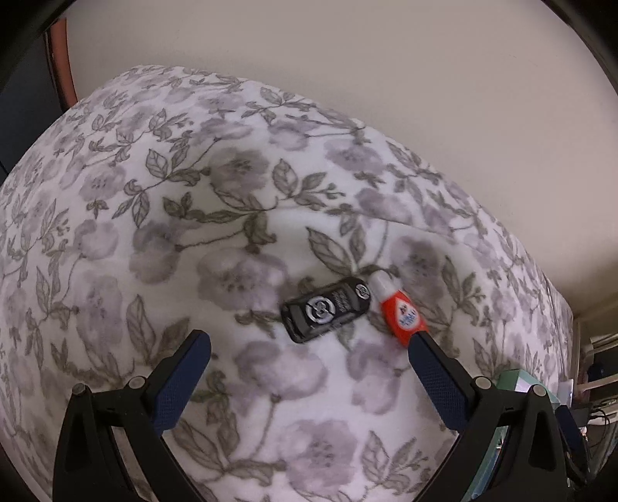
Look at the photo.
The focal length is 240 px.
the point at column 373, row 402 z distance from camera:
0.164 metres
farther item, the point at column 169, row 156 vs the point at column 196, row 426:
the point at column 169, row 156
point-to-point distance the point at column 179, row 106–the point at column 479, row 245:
0.465 metres
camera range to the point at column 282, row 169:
0.231 metres
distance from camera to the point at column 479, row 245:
0.261 metres
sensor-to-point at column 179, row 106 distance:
0.248 metres
